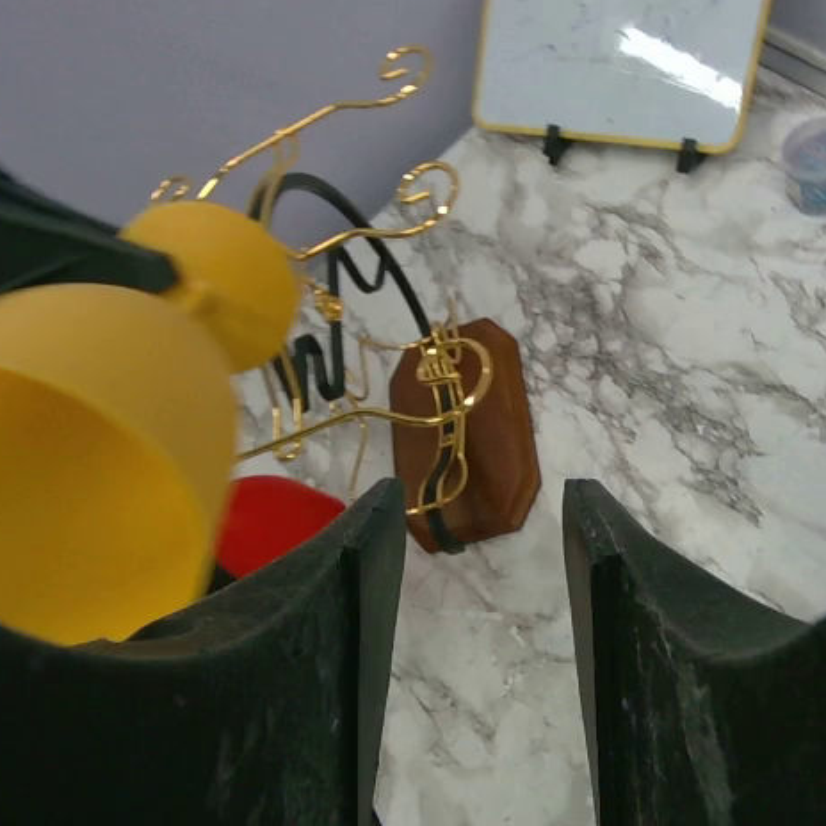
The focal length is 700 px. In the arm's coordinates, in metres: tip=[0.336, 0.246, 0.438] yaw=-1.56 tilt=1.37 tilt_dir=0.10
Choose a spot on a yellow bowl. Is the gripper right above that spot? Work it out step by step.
Yellow bowl: at (239, 287)
Where the gripper would land: (721, 675)
Error right in the picture ~ -0.130 m
Error up in the picture ~ 0.119 m
Picture right, in the arm's axes = (cos(yaw), sin(yaw)) = (cos(-1.56), sin(-1.56)) = (0.011, -1.000)
Picture up, in the arm's axes = (-sin(yaw), cos(yaw)) = (1.000, 0.011)
Move = error right * picture right + error up * picture up = -0.130 * (0.011, -1.000) + 0.119 * (1.000, 0.011) = (0.118, 0.131) m
Target = tip + move = (0.336, 0.246) + (0.118, 0.131) = (0.454, 0.377) m
Distance to move = sqrt(0.118**2 + 0.131**2) = 0.176 m
Lined up (within 0.02 m)? 0.176 >= 0.02, so no
